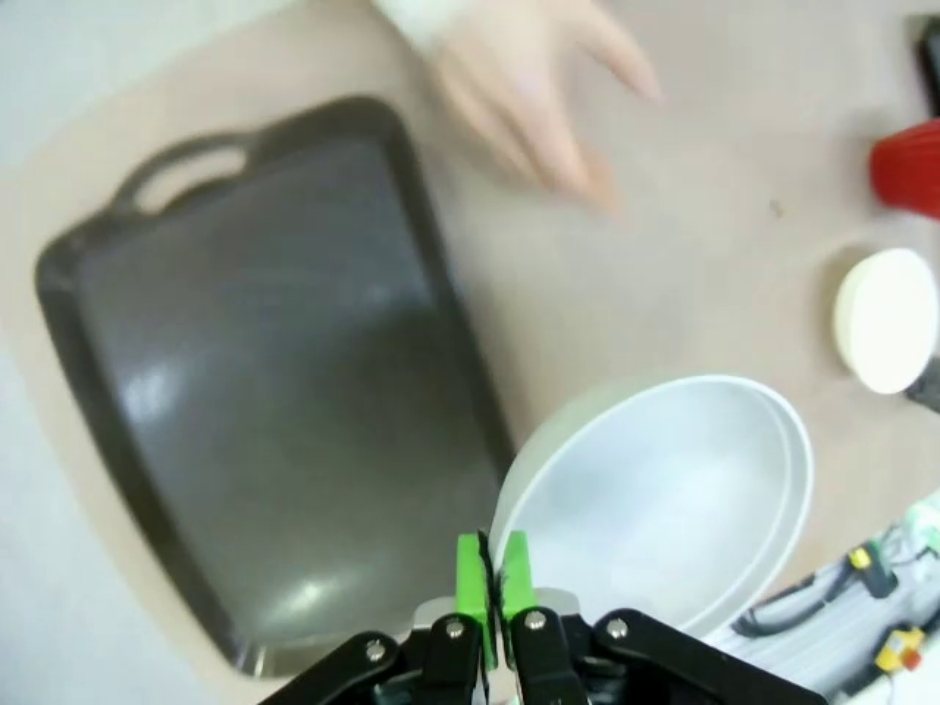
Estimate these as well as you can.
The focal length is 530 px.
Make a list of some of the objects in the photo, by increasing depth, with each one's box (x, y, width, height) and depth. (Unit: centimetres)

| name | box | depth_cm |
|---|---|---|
| small white bowl | [833, 248, 107, 147] | 31.1 |
| black baking tray | [35, 97, 476, 579] | 32.9 |

